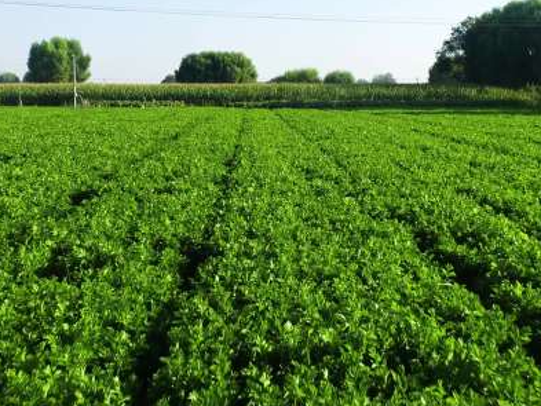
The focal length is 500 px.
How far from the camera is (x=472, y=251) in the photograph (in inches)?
324

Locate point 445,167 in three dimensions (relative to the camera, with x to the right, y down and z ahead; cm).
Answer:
(595, -122, 1665)

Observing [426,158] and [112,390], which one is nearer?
[112,390]

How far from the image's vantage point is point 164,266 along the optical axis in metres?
7.83

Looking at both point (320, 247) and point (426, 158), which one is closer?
point (320, 247)

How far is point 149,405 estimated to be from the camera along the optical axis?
483cm

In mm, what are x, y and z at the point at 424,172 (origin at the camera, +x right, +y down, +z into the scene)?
(4867, -957, 15471)

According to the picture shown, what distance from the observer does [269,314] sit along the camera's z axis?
585cm

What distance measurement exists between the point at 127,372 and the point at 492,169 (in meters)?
14.5

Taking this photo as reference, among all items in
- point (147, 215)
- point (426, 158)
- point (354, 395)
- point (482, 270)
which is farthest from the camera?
point (426, 158)

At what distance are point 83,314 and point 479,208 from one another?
334 inches

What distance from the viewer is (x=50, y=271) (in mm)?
8059

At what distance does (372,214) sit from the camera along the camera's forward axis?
35.9ft

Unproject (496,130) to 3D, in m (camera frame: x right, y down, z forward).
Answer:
(14.38, -4.64, 31.01)

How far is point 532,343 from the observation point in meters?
5.87

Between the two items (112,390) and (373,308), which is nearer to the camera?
(112,390)

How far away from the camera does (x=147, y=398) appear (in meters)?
4.90

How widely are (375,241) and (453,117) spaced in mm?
40352

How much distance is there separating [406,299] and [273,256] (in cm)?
231

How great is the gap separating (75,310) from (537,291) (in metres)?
5.94

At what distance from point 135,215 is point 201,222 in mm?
1488

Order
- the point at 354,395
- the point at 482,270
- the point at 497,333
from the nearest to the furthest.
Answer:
the point at 354,395, the point at 497,333, the point at 482,270

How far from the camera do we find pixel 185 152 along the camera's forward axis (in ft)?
68.0
